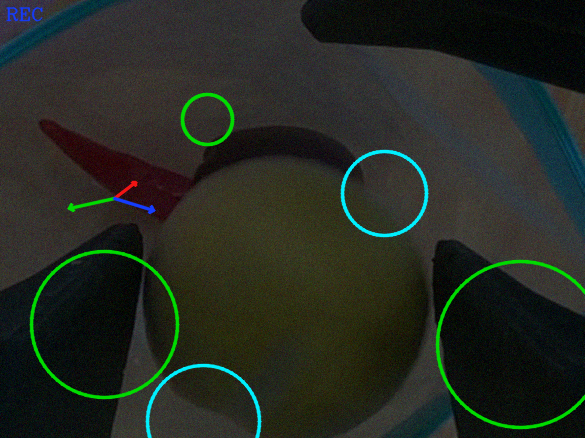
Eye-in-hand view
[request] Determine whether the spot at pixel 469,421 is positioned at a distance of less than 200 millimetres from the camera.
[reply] yep
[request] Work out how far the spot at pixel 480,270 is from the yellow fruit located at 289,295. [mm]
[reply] ~34 millimetres
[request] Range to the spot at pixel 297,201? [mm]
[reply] ~131 millimetres
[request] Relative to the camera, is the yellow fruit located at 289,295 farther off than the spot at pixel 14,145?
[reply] nope
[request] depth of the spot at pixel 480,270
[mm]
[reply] ~119 millimetres
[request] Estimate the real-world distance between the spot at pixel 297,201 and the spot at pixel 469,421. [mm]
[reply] ~50 millimetres
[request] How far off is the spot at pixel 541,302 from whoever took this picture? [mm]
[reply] ~104 millimetres
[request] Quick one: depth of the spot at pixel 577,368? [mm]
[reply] ~78 millimetres
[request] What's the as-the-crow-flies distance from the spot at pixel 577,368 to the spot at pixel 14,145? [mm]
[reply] ~372 millimetres
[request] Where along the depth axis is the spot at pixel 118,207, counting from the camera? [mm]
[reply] ~392 millimetres
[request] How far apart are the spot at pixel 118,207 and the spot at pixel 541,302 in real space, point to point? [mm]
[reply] ~321 millimetres
